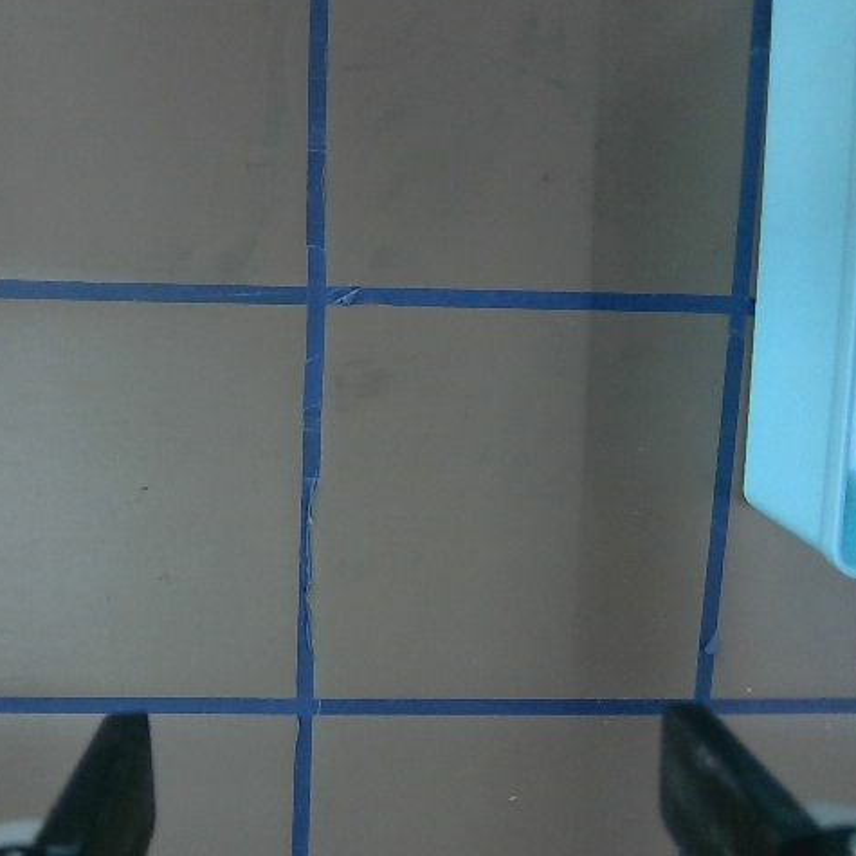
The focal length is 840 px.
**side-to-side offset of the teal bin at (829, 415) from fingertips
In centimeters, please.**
Close to 22.2 cm to the right.

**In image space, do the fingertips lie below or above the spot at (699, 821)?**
The fingertips appear above the spot at (699, 821) in the picture.

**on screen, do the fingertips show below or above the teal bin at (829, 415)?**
In the picture, the fingertips are below the teal bin at (829, 415).

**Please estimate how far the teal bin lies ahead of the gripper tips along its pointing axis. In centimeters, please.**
Approximately 24.6 cm.

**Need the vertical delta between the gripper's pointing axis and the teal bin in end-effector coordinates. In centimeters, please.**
I'd say 3.5 cm up.

